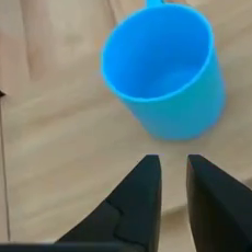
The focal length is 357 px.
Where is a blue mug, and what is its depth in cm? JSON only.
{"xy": [163, 72], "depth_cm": 34.2}
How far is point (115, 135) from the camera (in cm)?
35.0
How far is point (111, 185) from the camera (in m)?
0.33
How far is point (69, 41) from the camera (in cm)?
49.5
